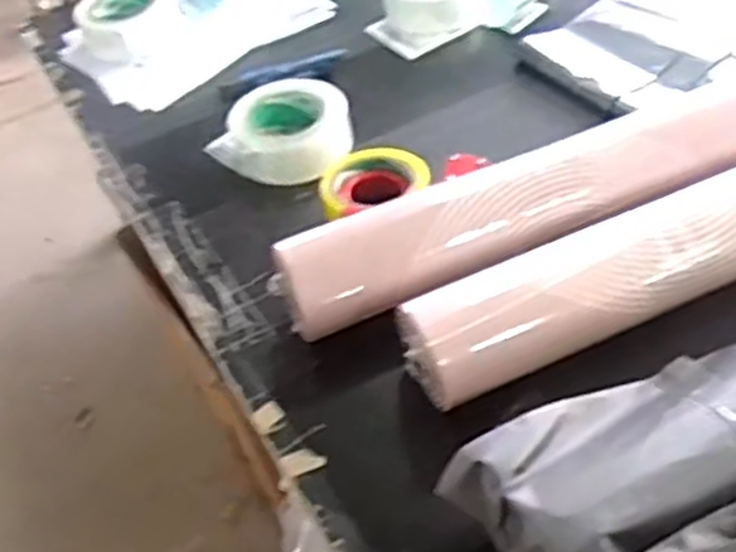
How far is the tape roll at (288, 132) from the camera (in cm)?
92.6
